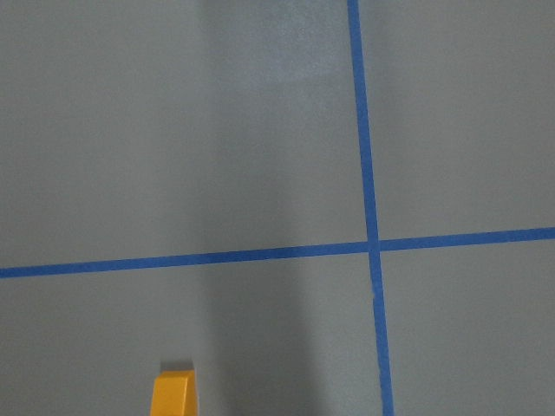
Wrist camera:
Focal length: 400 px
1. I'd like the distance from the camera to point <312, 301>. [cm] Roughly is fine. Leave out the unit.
37
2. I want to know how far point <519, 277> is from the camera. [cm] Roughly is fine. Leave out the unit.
35
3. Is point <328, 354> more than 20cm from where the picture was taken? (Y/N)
Y.
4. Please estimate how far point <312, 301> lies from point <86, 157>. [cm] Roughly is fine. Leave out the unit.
26
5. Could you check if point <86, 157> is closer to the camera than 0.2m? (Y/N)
N.
